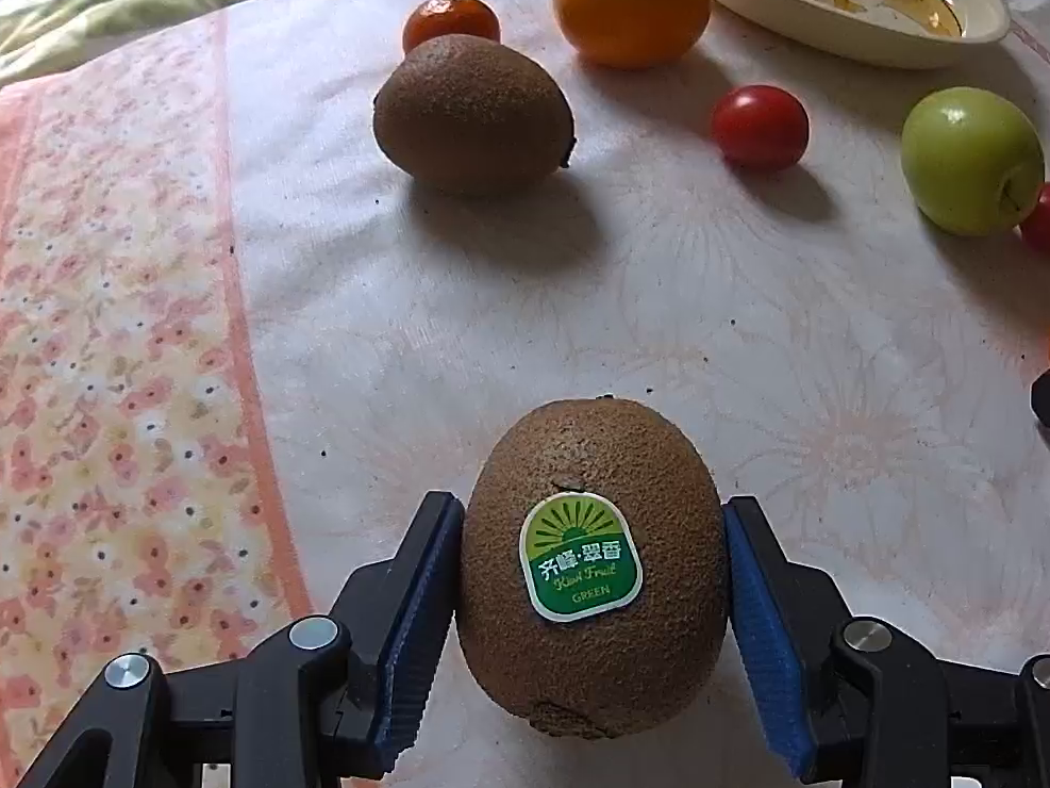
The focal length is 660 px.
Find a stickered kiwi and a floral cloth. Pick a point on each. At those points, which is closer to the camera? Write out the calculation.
Stickered kiwi: at (594, 583), depth ≈ 9.2 cm
Floral cloth: at (342, 332), depth ≈ 17.2 cm
Comparison: 9.2 < 17.2
Closer: stickered kiwi
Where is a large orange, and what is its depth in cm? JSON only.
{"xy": [631, 2], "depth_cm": 21.2}
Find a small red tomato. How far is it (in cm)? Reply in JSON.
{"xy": [759, 127], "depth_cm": 20.1}
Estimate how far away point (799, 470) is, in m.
0.16
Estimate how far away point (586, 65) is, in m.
0.24
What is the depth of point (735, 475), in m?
0.16
